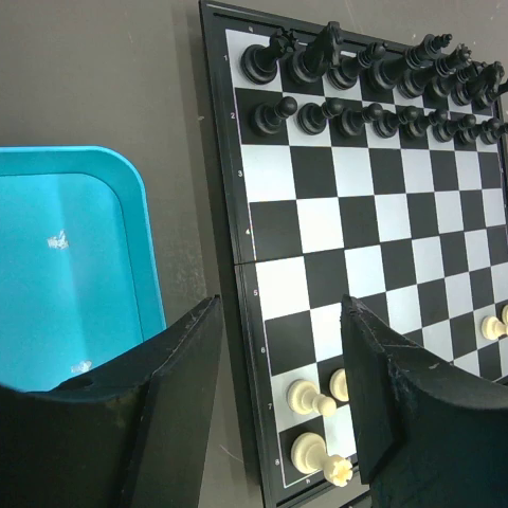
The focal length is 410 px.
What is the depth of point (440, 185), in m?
0.35
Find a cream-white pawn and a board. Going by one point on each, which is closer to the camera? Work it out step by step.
Cream-white pawn: pixel (310, 457), depth ≈ 25.0 cm
Board: pixel (395, 222), depth ≈ 31.8 cm
Depths: 25.0 < 31.8
Closer: cream-white pawn
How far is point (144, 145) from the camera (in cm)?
24.0
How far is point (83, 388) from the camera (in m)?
0.07
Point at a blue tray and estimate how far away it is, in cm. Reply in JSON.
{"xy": [47, 285], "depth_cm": 20.7}
